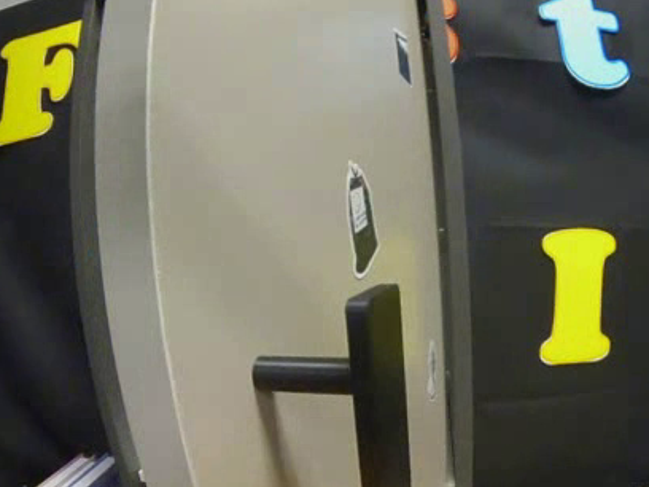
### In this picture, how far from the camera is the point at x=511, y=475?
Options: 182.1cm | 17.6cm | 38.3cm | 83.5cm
38.3cm

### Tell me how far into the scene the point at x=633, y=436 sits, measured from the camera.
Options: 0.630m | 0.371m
0.371m

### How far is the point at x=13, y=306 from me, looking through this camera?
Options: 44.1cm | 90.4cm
44.1cm

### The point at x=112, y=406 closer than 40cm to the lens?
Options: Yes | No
Yes

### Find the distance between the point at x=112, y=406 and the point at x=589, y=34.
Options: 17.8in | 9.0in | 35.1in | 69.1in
17.8in

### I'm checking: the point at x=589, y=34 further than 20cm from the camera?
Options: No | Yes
Yes

